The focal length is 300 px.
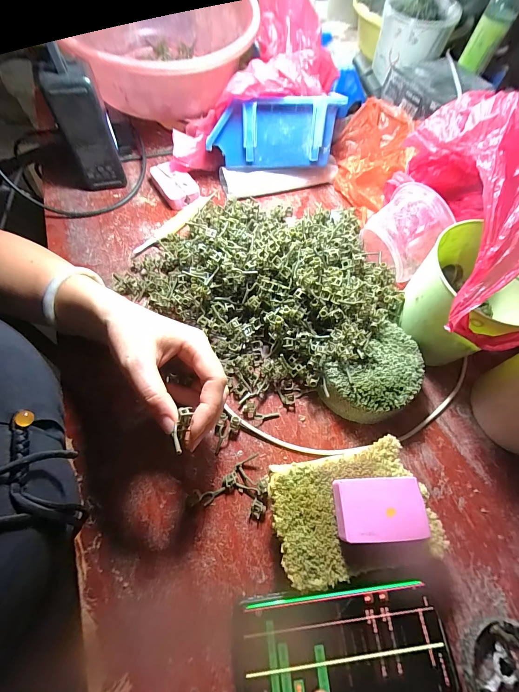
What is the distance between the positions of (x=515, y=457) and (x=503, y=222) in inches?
9.72

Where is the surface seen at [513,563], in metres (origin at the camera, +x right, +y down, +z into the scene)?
(0.234, 0.201, 0.279)

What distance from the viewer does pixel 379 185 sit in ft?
1.427

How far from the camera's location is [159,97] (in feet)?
1.210

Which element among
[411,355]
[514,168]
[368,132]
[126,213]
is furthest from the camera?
[368,132]

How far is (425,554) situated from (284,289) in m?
0.265

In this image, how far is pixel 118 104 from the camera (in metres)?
0.394

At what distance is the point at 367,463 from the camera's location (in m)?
0.268

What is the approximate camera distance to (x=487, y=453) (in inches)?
12.64

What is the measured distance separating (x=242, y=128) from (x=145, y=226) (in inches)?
6.83

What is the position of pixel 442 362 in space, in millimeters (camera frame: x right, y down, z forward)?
(209, 18, 347)

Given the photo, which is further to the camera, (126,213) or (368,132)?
(368,132)

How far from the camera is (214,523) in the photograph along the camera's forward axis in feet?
0.905

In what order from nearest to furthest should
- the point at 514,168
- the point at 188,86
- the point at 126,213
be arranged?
the point at 514,168 → the point at 188,86 → the point at 126,213

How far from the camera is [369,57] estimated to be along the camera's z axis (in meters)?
0.596

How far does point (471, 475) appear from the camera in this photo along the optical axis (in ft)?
1.018

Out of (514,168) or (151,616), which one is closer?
(514,168)

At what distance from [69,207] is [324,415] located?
0.433m

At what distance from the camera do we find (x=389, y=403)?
297mm

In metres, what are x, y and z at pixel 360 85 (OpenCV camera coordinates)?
(0.174, -0.451, 0.523)

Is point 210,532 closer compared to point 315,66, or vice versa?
point 210,532

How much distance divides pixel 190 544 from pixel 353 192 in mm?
484

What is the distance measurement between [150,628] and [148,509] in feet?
0.283
